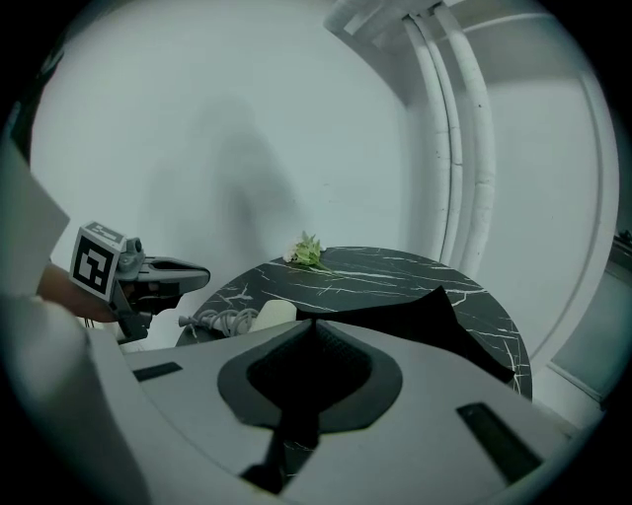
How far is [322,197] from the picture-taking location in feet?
2.056

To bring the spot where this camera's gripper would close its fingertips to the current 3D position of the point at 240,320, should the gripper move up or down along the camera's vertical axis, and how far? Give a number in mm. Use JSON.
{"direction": "down", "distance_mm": 69}

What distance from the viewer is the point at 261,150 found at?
1.585 ft

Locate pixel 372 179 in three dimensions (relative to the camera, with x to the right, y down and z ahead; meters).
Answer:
(0.287, -0.364, 0.686)

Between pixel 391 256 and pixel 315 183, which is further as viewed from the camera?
pixel 315 183

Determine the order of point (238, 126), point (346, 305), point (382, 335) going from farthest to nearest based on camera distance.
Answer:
point (238, 126), point (346, 305), point (382, 335)

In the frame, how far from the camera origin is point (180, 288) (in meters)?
0.157

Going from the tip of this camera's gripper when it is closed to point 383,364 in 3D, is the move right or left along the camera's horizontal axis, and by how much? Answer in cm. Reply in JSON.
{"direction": "right", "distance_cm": 3.8}

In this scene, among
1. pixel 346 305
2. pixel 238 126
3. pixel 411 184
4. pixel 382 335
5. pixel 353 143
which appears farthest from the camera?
pixel 411 184

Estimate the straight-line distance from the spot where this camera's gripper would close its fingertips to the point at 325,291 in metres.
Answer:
0.283

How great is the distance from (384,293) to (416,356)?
317 millimetres

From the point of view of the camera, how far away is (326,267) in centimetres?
50.5

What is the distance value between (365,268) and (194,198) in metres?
0.655

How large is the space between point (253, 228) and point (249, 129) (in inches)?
15.08

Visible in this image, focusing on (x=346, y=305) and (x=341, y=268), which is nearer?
(x=346, y=305)

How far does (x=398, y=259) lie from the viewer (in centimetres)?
50.6

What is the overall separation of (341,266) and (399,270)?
19.2cm

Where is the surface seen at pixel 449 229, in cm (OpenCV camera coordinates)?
(57.4, -9.2, 51.0)

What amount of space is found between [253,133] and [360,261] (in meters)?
0.626

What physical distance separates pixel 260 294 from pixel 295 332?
1.110 feet

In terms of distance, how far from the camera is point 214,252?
1.684 feet

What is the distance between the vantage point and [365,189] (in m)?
0.689

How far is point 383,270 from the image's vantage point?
44.8 cm

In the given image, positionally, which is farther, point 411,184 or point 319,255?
point 411,184

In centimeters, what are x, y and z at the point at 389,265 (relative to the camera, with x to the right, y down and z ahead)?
(24.9, 5.1, 47.3)

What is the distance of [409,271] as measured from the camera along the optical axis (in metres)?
0.423

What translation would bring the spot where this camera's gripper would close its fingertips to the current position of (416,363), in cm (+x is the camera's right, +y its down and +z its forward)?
(5.4, 0.0, -5.5)
